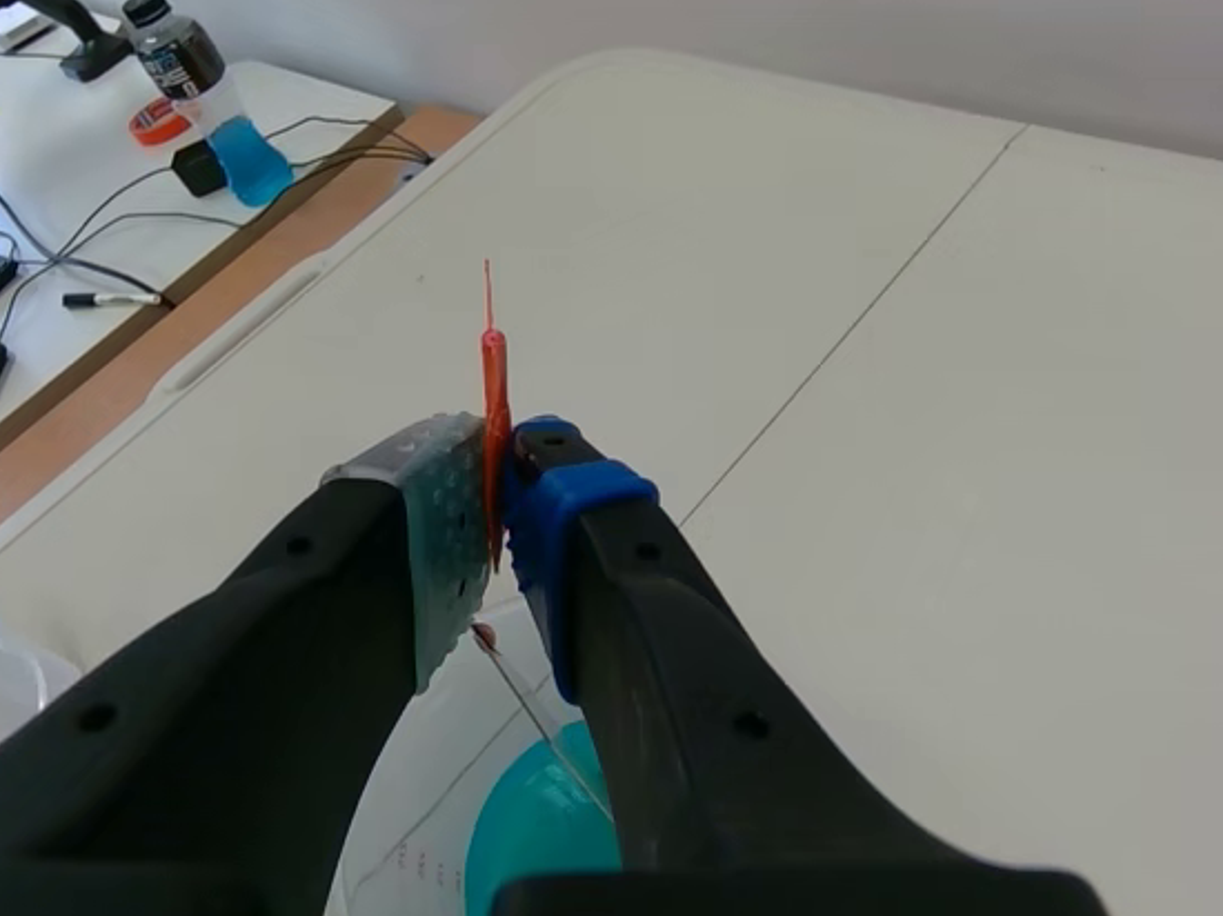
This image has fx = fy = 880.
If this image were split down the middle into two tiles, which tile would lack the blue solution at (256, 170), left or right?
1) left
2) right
2)

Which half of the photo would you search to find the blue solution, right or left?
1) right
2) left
2)

